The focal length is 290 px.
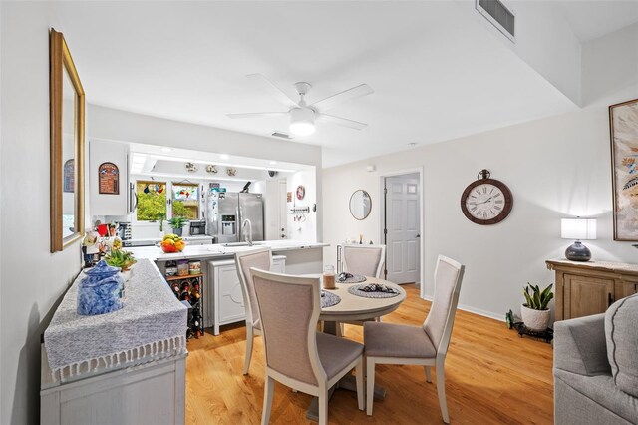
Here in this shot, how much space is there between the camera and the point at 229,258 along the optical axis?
11.4 ft

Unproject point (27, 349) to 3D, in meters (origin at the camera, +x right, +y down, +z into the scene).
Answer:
(-0.95, 0.45, 0.94)

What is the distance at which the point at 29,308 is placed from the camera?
0.95m

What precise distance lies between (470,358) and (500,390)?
1.51 feet

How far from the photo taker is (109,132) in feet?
9.44

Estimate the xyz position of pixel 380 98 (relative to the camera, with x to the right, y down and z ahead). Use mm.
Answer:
(561, -1044, 2639)

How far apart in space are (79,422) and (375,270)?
8.13 feet

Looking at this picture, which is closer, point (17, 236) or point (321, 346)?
point (17, 236)

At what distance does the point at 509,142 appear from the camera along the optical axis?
3465 millimetres

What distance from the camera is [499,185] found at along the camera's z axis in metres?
3.52

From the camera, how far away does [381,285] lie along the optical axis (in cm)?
232

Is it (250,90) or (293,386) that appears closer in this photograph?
(293,386)

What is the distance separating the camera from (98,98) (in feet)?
8.64

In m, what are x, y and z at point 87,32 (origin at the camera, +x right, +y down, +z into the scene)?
(-1.37, -1.06, 1.70)

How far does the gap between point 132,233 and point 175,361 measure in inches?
216

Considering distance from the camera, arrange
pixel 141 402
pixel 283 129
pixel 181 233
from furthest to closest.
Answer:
pixel 181 233, pixel 283 129, pixel 141 402

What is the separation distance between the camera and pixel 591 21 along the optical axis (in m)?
2.54

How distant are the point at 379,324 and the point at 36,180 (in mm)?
2060

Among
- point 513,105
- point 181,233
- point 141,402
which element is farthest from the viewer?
point 181,233

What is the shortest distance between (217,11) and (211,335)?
9.65 feet

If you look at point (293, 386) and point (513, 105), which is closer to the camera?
point (293, 386)

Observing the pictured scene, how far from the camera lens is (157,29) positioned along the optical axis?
1700mm

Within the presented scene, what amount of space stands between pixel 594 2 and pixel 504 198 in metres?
1.91
